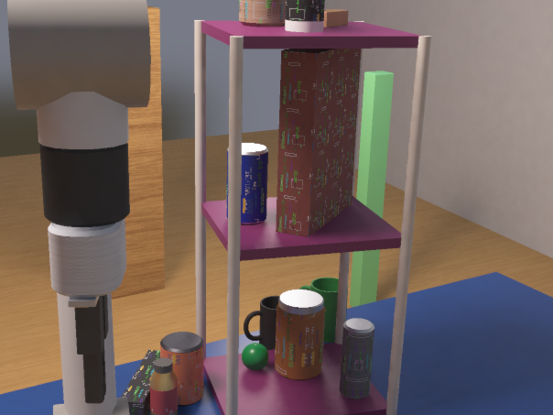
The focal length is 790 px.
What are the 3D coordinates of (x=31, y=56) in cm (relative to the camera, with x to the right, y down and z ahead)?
(-16.9, -10.4, 54.4)

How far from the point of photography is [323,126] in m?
1.21

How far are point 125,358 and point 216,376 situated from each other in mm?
1530

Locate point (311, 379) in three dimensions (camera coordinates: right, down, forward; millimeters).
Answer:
(64, 311, 1412)

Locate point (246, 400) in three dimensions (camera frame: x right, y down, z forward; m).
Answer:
(-0.051, 0.331, 1.338)

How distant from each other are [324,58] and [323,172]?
0.18 meters

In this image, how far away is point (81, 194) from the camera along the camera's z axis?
0.59 m

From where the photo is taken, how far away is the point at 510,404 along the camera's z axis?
1384 mm

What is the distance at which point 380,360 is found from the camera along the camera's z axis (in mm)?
1522

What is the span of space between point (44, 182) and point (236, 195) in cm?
53.5

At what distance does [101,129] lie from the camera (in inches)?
22.93

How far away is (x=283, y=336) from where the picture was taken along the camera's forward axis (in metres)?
1.39

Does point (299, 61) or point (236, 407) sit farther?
point (236, 407)

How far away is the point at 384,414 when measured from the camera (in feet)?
4.36

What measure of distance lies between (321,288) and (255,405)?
1.209 ft

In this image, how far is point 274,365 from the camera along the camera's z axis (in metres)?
1.46

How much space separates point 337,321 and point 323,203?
14.17 inches

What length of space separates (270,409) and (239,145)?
0.48 metres

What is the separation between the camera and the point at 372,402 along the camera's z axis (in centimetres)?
134.5
